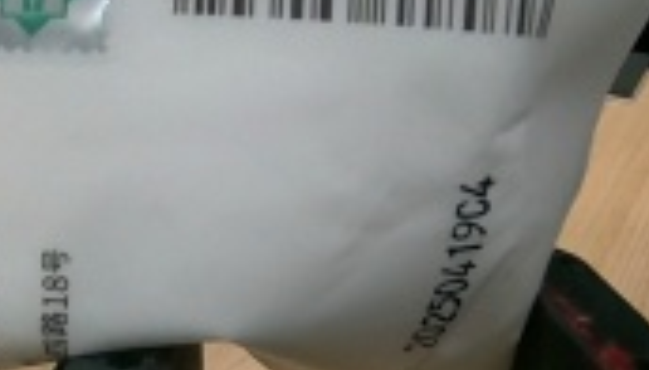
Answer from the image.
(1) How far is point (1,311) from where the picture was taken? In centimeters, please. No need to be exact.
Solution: It's 7cm away.
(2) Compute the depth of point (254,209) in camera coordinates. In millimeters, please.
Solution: 80mm from the camera.
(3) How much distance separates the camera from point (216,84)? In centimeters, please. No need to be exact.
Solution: I'd estimate 8cm.
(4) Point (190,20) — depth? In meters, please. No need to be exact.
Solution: Roughly 0.08m from the viewpoint.
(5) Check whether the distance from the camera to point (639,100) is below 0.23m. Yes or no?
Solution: No.
